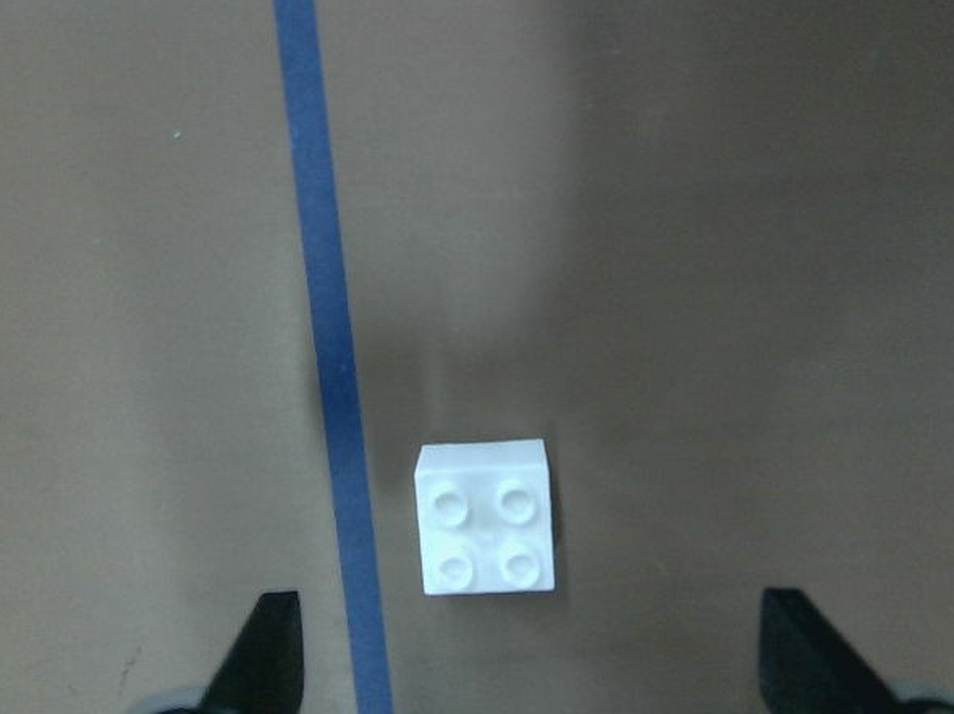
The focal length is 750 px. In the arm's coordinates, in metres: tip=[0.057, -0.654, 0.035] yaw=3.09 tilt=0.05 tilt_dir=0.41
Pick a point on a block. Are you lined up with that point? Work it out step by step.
Block: at (481, 491)
Spot straight below the gripper: (532, 560)
Offset right in the image ~ -0.012 m
Offset up in the image ~ 0.015 m
Image right, in the arm's axes = (cos(yaw), sin(yaw)) = (cos(3.09), sin(3.09)) = (-0.999, 0.052)
Image up, in the arm's axes = (-sin(yaw), cos(yaw)) = (-0.052, -0.999)
Move = offset right * image right + offset up * image up = -0.012 * (-0.999, 0.052) + 0.015 * (-0.052, -0.999) = (0.011, -0.016) m
Goal = tip + move = (0.057, -0.654) + (0.011, -0.016) = (0.068, -0.670) m
Distance to move = sqrt(0.011**2 + (-0.016)**2) = 0.019 m
Lined up (within 0.02 m)? 0.019 < 0.02, so yes
